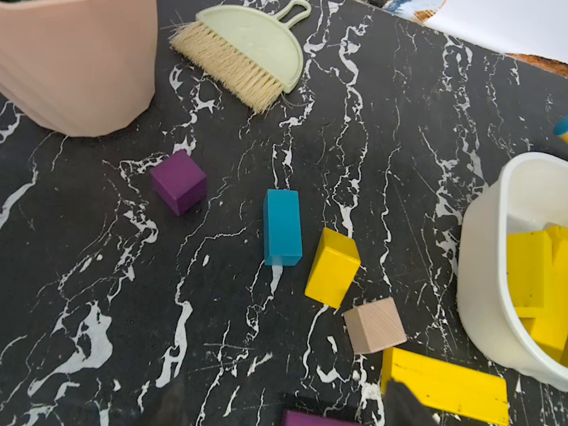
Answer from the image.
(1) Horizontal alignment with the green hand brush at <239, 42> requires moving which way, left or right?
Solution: That's left.
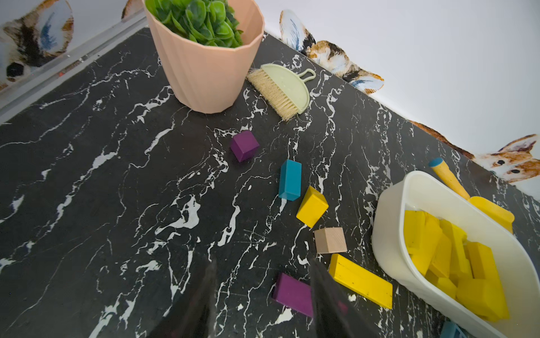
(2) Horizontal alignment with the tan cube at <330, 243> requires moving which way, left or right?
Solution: That's right.
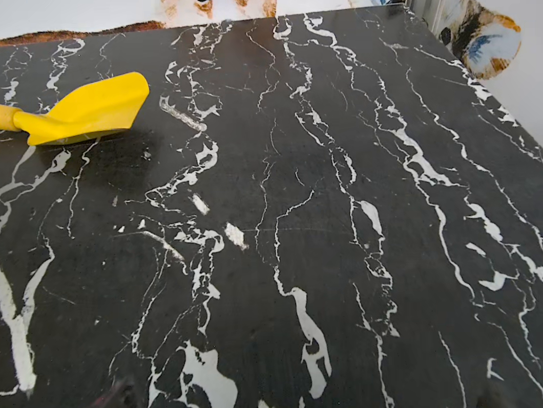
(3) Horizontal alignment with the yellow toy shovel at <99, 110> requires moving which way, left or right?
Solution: That's left.
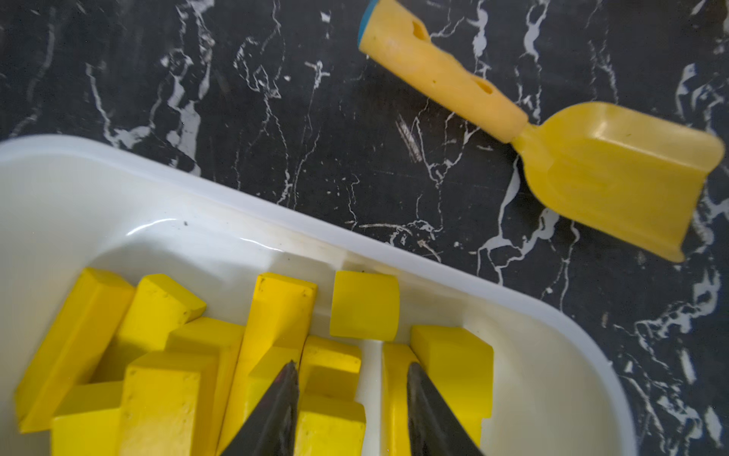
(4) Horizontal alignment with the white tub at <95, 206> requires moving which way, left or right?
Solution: That's left.
